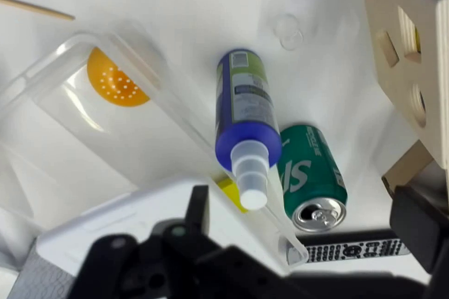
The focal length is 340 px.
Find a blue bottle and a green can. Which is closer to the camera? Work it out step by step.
Blue bottle: at (248, 147), depth ≈ 23.4 cm
Green can: at (314, 188), depth ≈ 32.2 cm
Comparison: 23.4 < 32.2
Answer: blue bottle
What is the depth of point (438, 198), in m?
0.45
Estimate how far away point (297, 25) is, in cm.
32.9
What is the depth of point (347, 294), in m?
0.09
